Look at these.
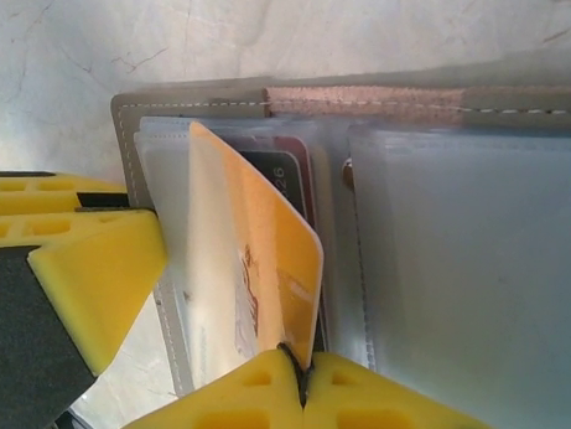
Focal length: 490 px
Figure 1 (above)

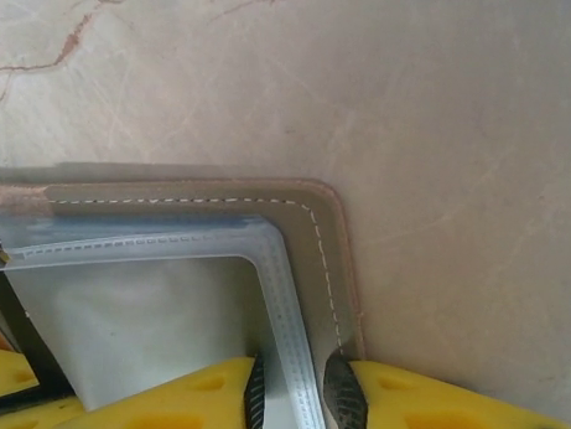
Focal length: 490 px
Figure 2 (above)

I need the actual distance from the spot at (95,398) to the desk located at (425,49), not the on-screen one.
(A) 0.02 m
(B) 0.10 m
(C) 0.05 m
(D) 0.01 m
(B) 0.10 m

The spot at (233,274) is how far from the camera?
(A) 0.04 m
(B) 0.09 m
(B) 0.09 m

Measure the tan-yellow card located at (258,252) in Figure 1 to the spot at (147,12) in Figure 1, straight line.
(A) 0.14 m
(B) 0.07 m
(B) 0.07 m

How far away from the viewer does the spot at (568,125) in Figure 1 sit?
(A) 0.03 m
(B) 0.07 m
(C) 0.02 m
(B) 0.07 m

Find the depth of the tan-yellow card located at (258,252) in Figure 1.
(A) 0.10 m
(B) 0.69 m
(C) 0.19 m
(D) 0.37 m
(A) 0.10 m

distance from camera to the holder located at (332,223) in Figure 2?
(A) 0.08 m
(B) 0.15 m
(A) 0.08 m

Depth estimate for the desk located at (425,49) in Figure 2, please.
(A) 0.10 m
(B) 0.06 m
(B) 0.06 m

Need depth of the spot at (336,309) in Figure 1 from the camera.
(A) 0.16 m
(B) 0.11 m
(B) 0.11 m

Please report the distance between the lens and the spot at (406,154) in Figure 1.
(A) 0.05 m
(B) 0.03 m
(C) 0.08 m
(C) 0.08 m

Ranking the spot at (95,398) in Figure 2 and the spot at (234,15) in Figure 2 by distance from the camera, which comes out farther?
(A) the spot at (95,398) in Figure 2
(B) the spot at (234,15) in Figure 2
(A) the spot at (95,398) in Figure 2

